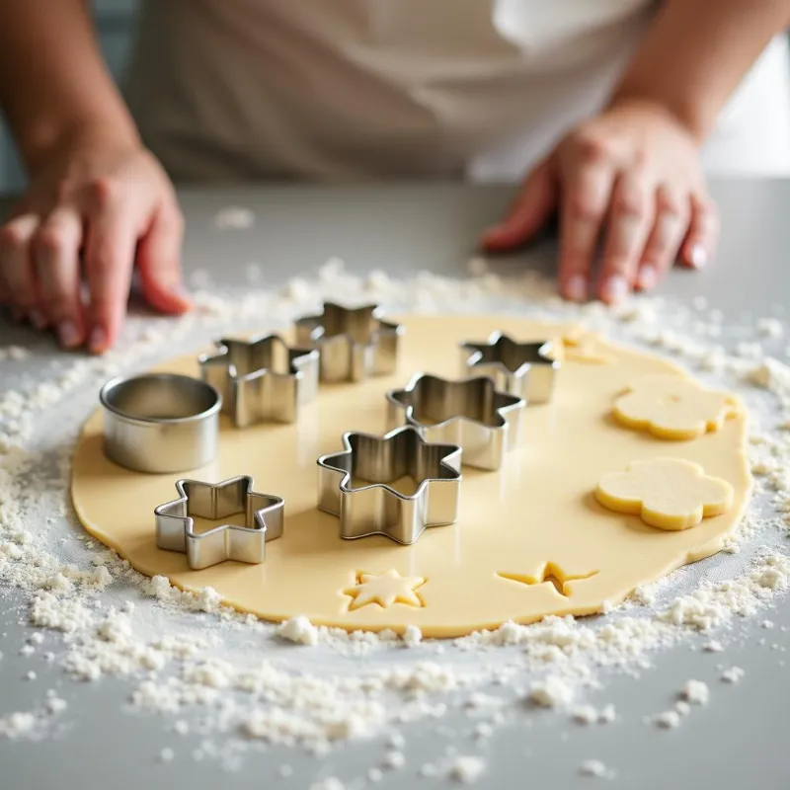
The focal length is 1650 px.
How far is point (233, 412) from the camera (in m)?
0.822
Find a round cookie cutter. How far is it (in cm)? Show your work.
Position in the image: (160, 422)
Opposite edges: (105, 418), (218, 427)
Span in pixels = √((218 − 105)² + (427 − 418)²) = 113 px
True span ≈ 5.4 cm
Depth = focal length × true span / span in pixels = 1650 × 5.4 / 113 = 78.8 cm
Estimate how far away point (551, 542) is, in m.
0.729
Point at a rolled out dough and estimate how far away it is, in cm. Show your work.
Position in the image: (457, 563)
Opposite edges: (87, 523), (749, 484)
Span in pixels = √((749 − 87)² + (523 − 484)²) = 663 px
True span ≈ 29.8 cm
Depth = focal length × true span / span in pixels = 1650 × 29.8 / 663 = 74.2 cm
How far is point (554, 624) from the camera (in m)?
0.677
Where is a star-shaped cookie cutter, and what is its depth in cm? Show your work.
Position in the image: (380, 495)
Opposite edges: (318, 487), (460, 482)
Span in pixels = √((460 − 318)² + (487 − 482)²) = 142 px
True span ≈ 6.4 cm
Depth = focal length × true span / span in pixels = 1650 × 6.4 / 142 = 74.4 cm
